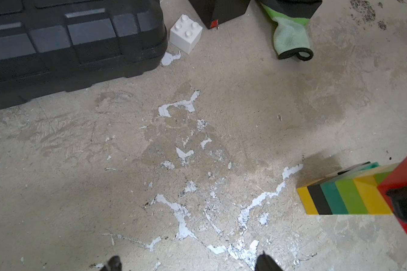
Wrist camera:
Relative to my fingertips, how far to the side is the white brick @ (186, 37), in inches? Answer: Close to 0.4 in left.
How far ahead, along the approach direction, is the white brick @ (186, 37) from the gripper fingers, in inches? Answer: 9.2 in from the fingertips.
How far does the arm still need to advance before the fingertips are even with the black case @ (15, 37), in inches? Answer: Estimated 4.7 in.
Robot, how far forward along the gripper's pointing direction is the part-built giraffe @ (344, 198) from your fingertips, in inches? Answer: I'd say 3.6 in.
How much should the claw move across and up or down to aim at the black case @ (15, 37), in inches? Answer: That's 5.5 in left and 3.6 in up.
